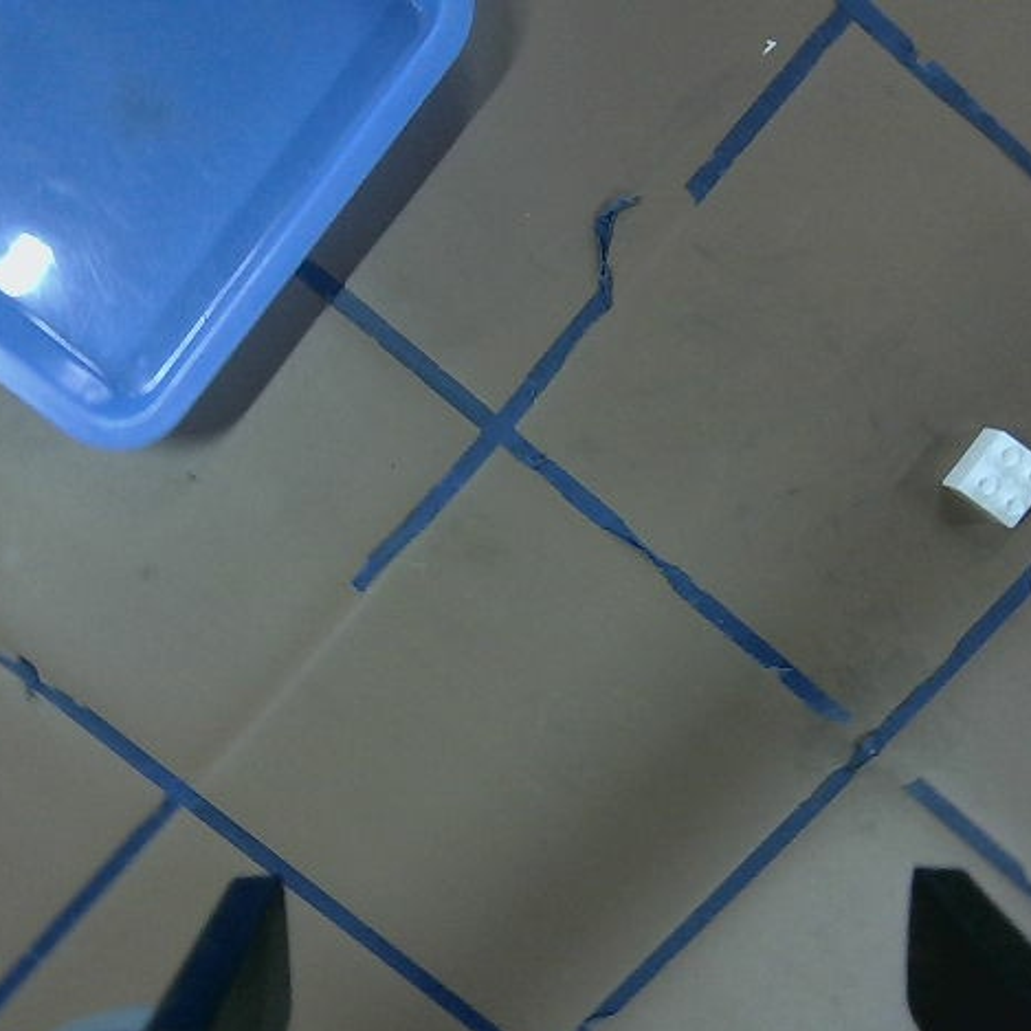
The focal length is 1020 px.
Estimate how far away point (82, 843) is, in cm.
50.8
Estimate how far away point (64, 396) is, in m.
0.44
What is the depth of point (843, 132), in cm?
44.2
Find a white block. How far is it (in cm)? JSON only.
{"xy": [1003, 478], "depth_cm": 44.6}
